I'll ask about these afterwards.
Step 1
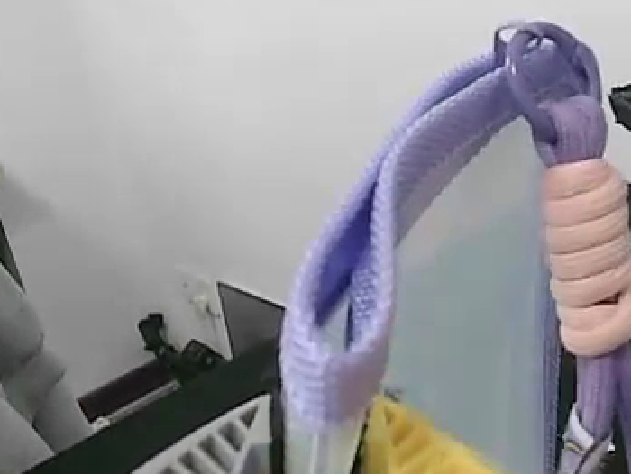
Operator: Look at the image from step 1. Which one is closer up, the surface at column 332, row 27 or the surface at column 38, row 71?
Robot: The surface at column 332, row 27.
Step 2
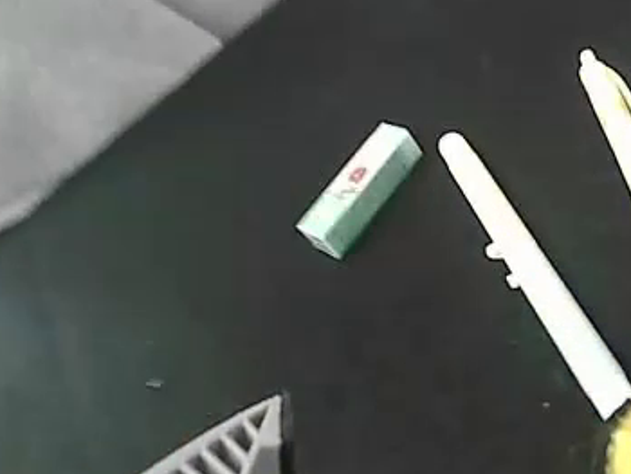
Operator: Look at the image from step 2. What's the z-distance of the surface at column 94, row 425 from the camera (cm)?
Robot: About 34.1cm.
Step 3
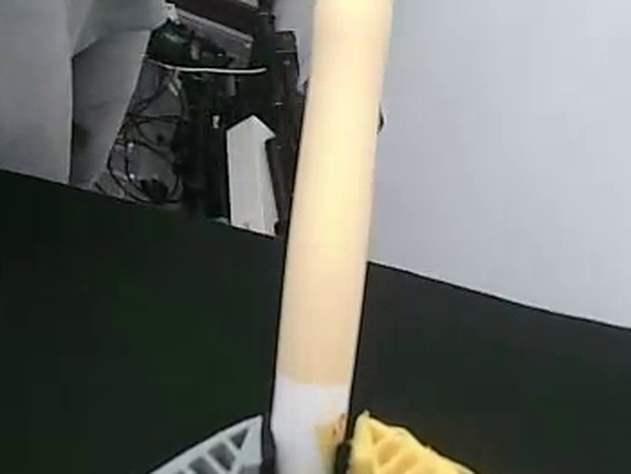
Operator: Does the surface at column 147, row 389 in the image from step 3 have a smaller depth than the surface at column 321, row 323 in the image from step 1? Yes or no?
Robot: No.
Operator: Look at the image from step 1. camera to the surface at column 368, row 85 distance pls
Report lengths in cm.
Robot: About 104.2cm.
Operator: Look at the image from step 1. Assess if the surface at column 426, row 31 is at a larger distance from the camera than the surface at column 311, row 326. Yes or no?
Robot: Yes.
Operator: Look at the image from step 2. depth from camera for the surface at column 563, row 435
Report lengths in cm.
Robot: About 24.5cm.
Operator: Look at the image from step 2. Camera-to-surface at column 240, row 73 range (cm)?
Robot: About 43.6cm.
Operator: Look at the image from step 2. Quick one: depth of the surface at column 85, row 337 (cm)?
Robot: About 37.5cm.
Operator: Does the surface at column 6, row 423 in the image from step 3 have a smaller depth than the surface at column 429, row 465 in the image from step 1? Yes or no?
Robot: No.
